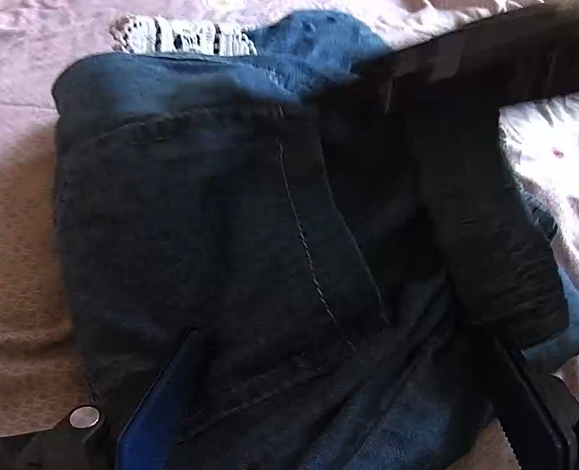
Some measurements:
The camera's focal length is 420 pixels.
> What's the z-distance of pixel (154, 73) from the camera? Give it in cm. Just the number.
13
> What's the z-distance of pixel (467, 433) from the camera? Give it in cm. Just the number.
12
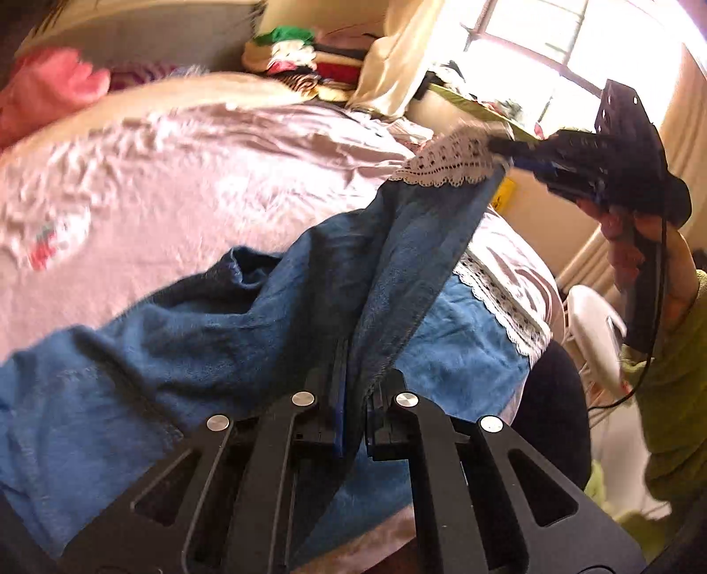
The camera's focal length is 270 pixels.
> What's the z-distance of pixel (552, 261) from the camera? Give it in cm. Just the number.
125
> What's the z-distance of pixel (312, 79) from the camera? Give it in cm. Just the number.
131
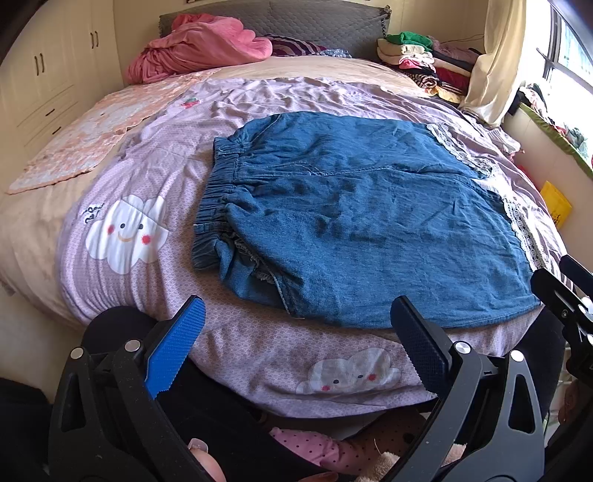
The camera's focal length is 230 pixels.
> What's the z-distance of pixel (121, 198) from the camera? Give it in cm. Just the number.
25
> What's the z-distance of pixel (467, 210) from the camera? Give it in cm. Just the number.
25
